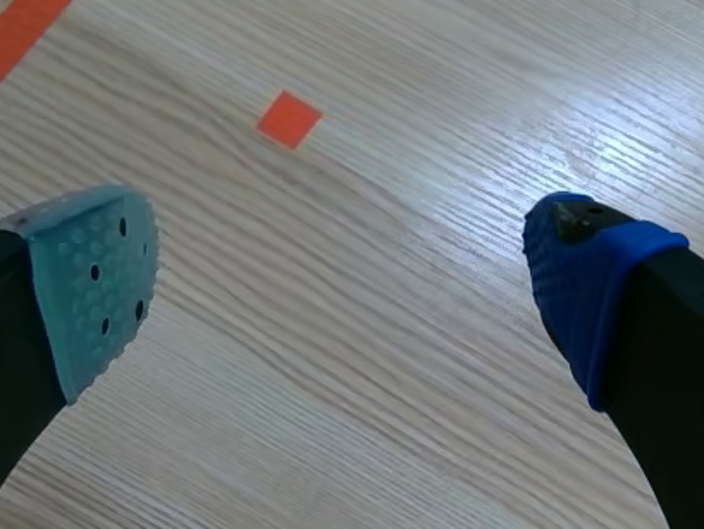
Width-wise, the small orange-red square located at <291, 119> comes in at 2.0 cm.
The range from the camera to the small orange-red square located at <291, 119> is 28.1 cm.
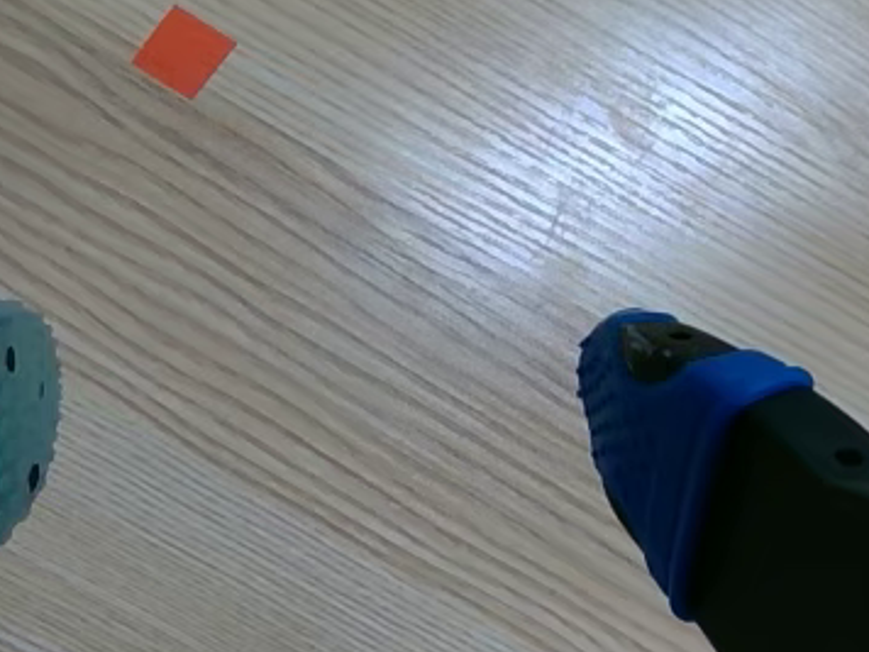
The range from the camera to the small orange-red square located at <184, 52> is 25.4 cm.
